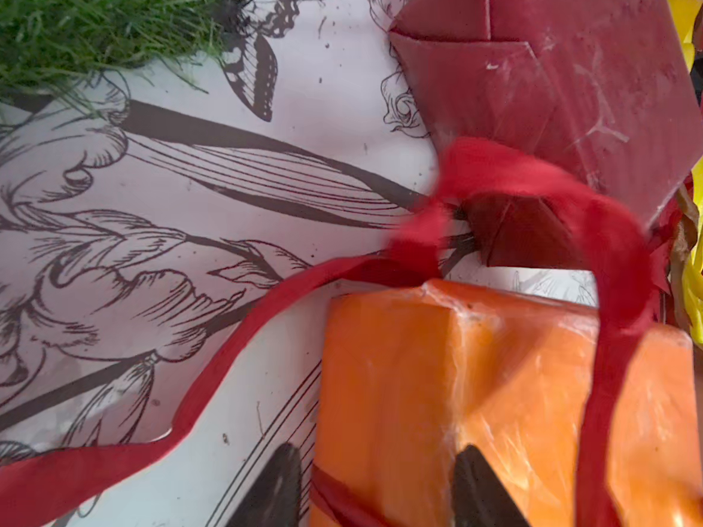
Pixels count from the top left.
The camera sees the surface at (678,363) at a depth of 0.15 metres.
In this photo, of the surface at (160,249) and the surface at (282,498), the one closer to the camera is the surface at (282,498).
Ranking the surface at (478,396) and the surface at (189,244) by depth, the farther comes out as the surface at (189,244).
